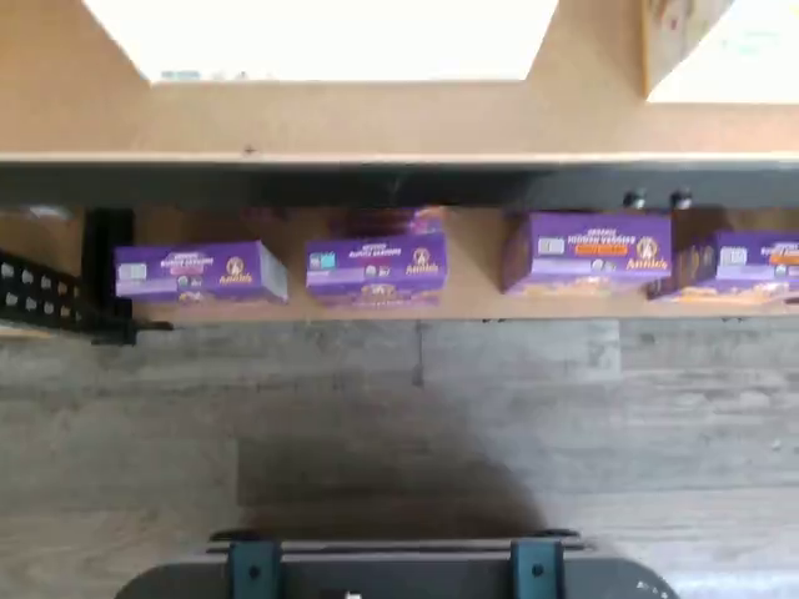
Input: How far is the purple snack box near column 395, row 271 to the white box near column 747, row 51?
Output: Just about 52.0 centimeters.
